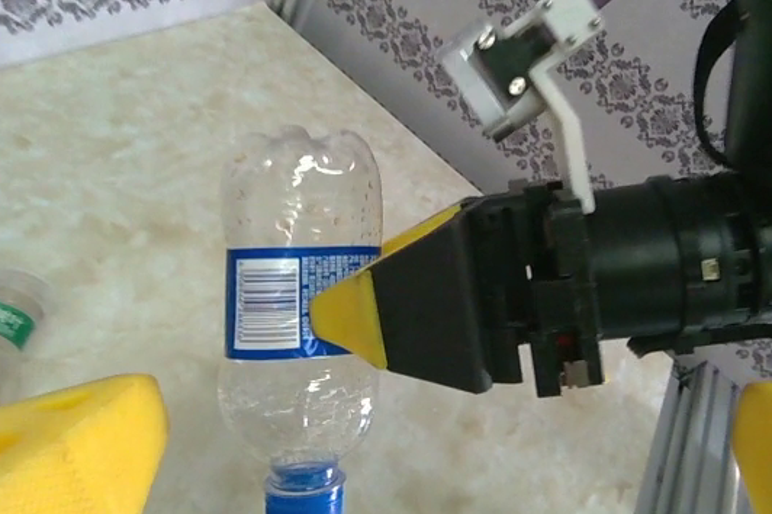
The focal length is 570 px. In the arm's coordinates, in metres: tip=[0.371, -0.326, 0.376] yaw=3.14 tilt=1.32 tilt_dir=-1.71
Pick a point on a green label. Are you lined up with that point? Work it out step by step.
Green label: pixel (10, 324)
Where the gripper would land, going straight down: below the image
Gap right in the image ≈ -0.143 m
Gap up in the image ≈ 0.156 m
Image right, in the arm's axes = (cos(yaw), sin(yaw)) = (cos(3.14), sin(3.14)) = (-1.000, 0.002)
Image up, in the arm's axes = (-sin(yaw), cos(yaw)) = (-0.002, -1.000)
Move = gap right · image right + gap up · image up = -0.143 · (-1.000, 0.002) + 0.156 · (-0.002, -1.000) = (0.143, -0.156) m
Goal = tip + move = (0.371, -0.326) + (0.143, -0.156) = (0.514, -0.482) m
Distance to move = √(0.143² + (-0.156)²) = 0.212 m
Lined up (within 0.02 m)? 0.212 ≥ 0.02, so no
